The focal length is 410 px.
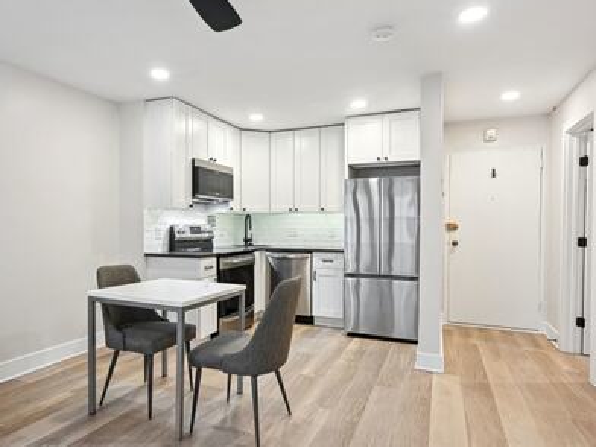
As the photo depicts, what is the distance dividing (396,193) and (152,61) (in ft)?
8.67

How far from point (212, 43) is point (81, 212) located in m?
2.04

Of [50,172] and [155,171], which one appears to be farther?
[155,171]

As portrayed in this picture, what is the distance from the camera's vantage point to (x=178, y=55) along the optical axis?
298 cm

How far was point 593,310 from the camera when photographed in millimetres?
3296

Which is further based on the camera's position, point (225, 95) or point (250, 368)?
point (225, 95)

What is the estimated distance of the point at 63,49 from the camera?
9.23 feet

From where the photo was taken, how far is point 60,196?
3.47 m

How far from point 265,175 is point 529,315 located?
3.52m

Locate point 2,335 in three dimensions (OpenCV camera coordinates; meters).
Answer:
(-2.31, 0.87, 2.97)

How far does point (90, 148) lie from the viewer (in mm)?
3787

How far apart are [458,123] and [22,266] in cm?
485

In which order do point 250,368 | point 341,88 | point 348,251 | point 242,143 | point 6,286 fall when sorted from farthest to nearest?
point 242,143, point 348,251, point 341,88, point 6,286, point 250,368

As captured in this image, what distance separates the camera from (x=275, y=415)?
2.60m

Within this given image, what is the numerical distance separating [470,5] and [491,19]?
0.84ft

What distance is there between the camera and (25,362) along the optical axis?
313 cm

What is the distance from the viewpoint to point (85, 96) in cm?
375

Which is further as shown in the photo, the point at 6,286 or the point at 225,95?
the point at 225,95

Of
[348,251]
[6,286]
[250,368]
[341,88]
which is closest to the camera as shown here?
[250,368]

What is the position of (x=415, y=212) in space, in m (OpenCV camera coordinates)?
(1.18, -0.12, 4.31)

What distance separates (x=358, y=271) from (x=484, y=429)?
214cm

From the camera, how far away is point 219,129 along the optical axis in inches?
191

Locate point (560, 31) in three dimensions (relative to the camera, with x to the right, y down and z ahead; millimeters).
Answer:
(1663, -1234, 2790)
